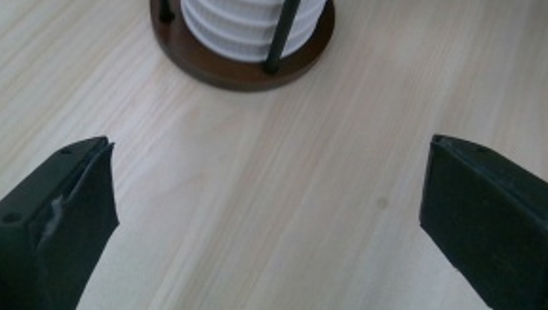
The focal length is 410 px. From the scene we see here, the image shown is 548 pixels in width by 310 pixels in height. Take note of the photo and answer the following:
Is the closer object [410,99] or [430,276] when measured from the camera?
[430,276]

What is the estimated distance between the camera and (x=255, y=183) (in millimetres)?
210

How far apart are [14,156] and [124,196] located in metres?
0.058

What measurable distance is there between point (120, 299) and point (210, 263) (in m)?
0.042

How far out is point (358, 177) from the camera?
22.4 cm

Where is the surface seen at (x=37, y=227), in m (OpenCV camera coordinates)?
(-0.039, 0.012, 0.065)

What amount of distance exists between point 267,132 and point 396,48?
103 mm

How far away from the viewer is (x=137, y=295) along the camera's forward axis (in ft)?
0.595

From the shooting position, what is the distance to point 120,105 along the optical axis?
209 mm

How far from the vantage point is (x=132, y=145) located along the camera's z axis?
0.203m

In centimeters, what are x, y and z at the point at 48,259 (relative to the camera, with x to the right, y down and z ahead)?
(-3.8, 1.8, 6.7)

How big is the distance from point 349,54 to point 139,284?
172mm

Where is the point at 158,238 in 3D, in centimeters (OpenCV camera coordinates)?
(-5.4, 3.9, 19.1)

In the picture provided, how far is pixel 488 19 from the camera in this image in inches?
11.21

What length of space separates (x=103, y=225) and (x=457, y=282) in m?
0.184

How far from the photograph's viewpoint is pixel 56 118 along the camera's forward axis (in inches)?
7.83

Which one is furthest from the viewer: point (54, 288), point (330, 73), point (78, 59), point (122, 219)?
point (330, 73)

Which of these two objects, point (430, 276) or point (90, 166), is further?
point (430, 276)

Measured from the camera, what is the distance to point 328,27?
24.1 cm

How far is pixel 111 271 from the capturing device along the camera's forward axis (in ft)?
0.597

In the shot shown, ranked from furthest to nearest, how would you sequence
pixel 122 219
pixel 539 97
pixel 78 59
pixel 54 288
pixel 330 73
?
1. pixel 539 97
2. pixel 330 73
3. pixel 78 59
4. pixel 122 219
5. pixel 54 288

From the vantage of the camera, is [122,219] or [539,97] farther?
[539,97]
